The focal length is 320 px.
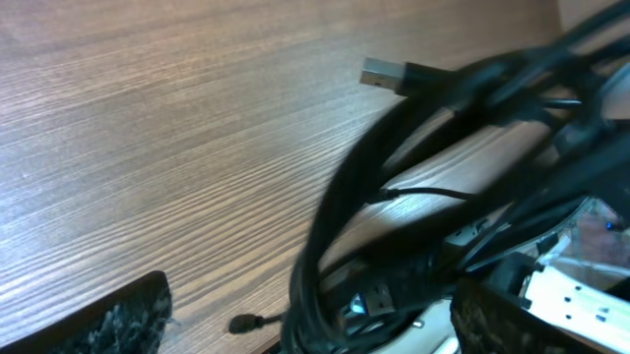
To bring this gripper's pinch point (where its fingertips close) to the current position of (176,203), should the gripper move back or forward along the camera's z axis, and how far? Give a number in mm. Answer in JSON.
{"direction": "forward", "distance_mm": 262}

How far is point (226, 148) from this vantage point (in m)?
0.380

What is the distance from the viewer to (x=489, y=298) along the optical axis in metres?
0.078

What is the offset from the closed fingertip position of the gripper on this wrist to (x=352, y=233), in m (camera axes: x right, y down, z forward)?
(0.055, 0.048, 0.372)

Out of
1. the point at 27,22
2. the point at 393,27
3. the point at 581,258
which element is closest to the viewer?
the point at 27,22

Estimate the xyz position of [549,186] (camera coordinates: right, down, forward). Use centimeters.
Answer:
(9.1, 0.3, 12.3)

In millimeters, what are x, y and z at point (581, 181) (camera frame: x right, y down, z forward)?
(98, 1, 116)

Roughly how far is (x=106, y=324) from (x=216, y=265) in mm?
330

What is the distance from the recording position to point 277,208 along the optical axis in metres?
0.412

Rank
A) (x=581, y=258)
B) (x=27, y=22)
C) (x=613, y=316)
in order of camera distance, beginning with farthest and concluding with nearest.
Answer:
(x=581, y=258), (x=613, y=316), (x=27, y=22)

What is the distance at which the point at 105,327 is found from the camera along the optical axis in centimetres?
6.6

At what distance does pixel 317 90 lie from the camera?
43.2cm

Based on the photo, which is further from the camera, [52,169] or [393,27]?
[393,27]

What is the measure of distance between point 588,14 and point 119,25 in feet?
2.840

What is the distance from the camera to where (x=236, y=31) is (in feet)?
1.247

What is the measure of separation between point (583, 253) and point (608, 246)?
0.136 meters

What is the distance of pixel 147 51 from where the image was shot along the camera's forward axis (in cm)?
33.8

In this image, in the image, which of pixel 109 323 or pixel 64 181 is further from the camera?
pixel 64 181

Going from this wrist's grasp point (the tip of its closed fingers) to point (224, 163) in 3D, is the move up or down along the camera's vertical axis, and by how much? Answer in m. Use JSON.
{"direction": "up", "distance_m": 0.050}

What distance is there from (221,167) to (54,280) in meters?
0.196

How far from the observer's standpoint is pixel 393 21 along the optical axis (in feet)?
1.594

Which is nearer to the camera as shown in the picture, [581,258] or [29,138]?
[29,138]

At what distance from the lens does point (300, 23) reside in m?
0.417

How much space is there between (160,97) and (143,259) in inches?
6.94

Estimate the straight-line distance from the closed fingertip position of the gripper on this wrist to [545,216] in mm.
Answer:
102

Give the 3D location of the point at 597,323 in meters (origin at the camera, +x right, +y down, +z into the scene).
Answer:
(0.299, 0.154, 0.336)

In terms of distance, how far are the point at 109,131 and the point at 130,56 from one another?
3.20 inches
